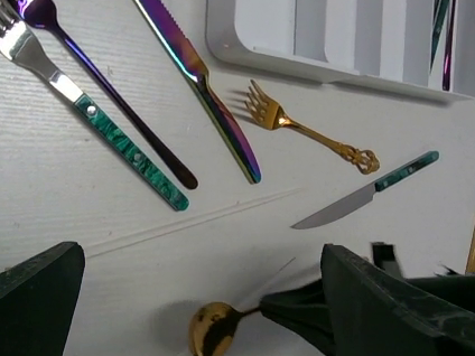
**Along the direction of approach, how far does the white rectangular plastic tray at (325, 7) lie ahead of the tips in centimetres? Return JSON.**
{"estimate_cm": 28.1}

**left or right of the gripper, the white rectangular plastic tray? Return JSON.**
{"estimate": "right"}

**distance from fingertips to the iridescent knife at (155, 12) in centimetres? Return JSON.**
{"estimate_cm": 24.2}

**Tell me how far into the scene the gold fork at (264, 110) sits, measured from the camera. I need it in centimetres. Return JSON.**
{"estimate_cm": 38.7}

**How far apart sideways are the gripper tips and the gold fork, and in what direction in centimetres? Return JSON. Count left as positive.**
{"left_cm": -4.7}

